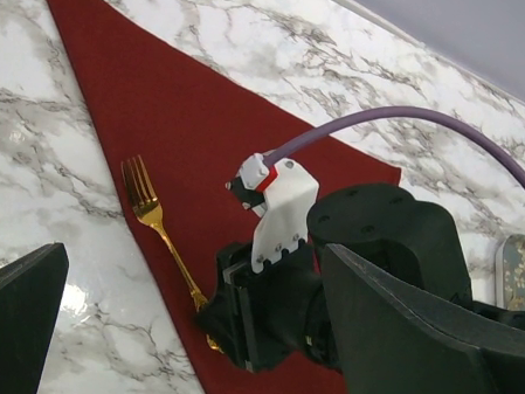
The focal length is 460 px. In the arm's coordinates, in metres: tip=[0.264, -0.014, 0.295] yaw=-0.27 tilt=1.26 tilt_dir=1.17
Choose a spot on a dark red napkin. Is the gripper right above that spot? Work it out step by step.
Dark red napkin: at (158, 105)
Spot straight below the gripper: (87, 328)
Gap right in the picture ≈ 0.051 m
Gap up in the picture ≈ 0.227 m
Picture right, in the arm's axes = (cos(yaw), sin(yaw)) = (cos(-0.27), sin(-0.27)) = (0.964, -0.267)
Picture up, in the arm's axes = (-sin(yaw), cos(yaw)) = (0.267, 0.964)
Move = gap right × picture right + gap up × picture up = 0.051 × (0.964, -0.267) + 0.227 × (0.267, 0.964) = (0.110, 0.205) m
Target = tip + move = (0.264, -0.014) + (0.110, 0.205) = (0.374, 0.191) m
Distance to move = √(0.110² + 0.205²) = 0.233 m
Lined up (within 0.02 m)? 0.233 ≥ 0.02, so no
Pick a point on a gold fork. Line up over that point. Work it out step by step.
Gold fork: at (140, 192)
Spot straight below the gripper: (87, 328)
Gap right in the picture ≈ 0.036 m
Gap up in the picture ≈ 0.124 m
Picture right, in the arm's axes = (cos(yaw), sin(yaw)) = (cos(-0.27), sin(-0.27)) = (0.964, -0.267)
Picture up, in the arm's axes = (-sin(yaw), cos(yaw)) = (0.267, 0.964)
Move = gap right × picture right + gap up × picture up = 0.036 × (0.964, -0.267) + 0.124 × (0.267, 0.964) = (0.068, 0.110) m
Target = tip + move = (0.264, -0.014) + (0.068, 0.110) = (0.332, 0.096) m
Distance to move = √(0.068² + 0.110²) = 0.129 m
Lined up to begin with (within 0.02 m)? 0.129 ≥ 0.02, so no
